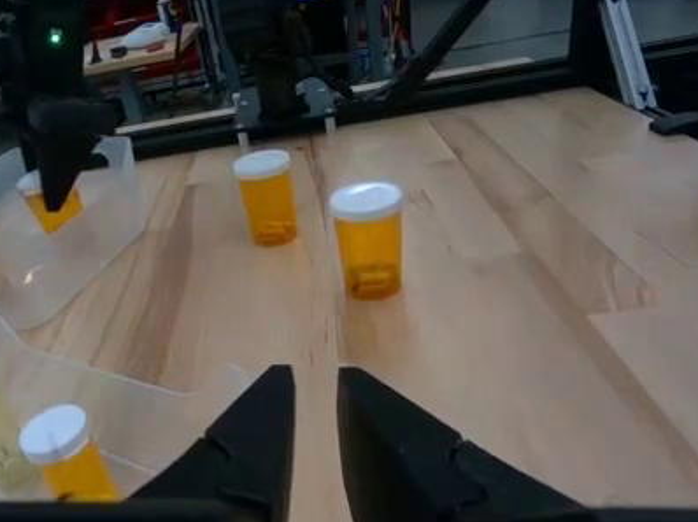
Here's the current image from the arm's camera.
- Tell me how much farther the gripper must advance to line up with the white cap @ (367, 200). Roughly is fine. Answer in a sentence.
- For the fingertips to be even with the white cap @ (367, 200), the arm must advance 0.26 m.
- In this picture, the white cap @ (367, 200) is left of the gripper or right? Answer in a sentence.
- The white cap @ (367, 200) lies to the gripper's right.
